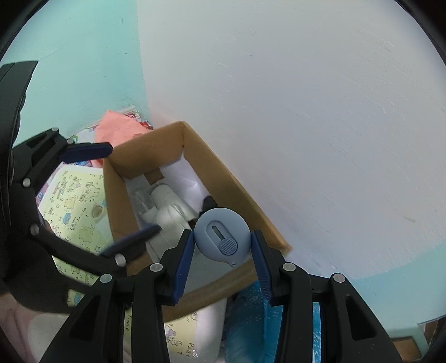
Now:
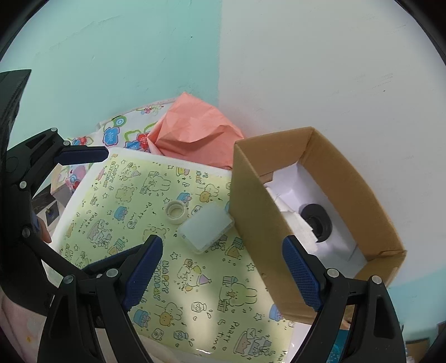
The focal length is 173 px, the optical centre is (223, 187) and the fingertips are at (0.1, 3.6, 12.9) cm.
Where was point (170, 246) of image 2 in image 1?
[95, 241]
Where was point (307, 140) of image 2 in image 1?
[181, 134]
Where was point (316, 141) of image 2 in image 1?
[186, 133]
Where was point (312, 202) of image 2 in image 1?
[208, 194]
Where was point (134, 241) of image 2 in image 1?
[74, 239]
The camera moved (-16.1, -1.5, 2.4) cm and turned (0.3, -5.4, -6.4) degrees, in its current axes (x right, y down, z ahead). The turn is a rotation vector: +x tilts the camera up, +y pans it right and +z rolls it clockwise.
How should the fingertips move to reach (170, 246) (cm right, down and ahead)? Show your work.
Same point in image 1: (95, 241)
Lens distortion: too large to triangulate
Estimated depth ~ 27.2 cm
Right of the camera ~ -9.2 cm
Down from the camera ~ 9.9 cm
Offset = (right, down, depth) - fingertips = (-9.2, 9.9, 27.2) - (0.1, 3.6, 12.9) = (-9.3, 6.3, 14.3) cm
Is that point where the fingertips would close? no
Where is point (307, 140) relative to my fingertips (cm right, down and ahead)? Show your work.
Same point in image 1: (181, 134)
Lens distortion: too large to triangulate
Estimated depth ~ 23.5 cm
Right of the camera ~ 12.8 cm
Down from the camera ~ -7.2 cm
Offset = (right, down, depth) - fingertips = (12.8, -7.2, 23.5) - (0.1, 3.6, 12.9) = (12.7, -10.8, 10.6) cm
Is that point where the fingertips would close? no
